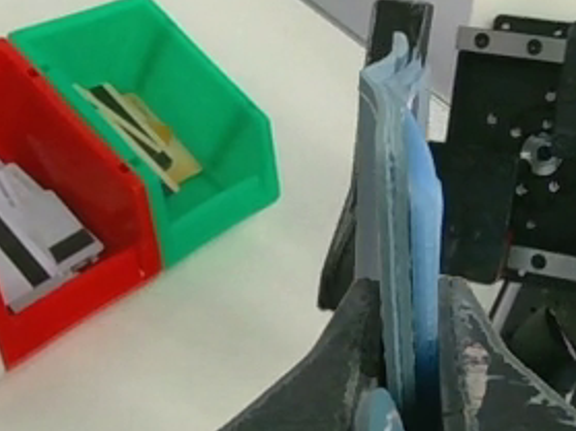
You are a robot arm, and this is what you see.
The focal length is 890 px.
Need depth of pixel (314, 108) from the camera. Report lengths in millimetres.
804 millimetres or so.
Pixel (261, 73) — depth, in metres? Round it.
Its depth is about 0.80 metres.
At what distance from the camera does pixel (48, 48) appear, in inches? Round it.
Its depth is about 25 inches.
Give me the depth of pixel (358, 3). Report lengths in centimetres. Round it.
Approximately 96 centimetres.
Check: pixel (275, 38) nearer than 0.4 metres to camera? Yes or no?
no
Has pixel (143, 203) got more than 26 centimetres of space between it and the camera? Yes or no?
yes
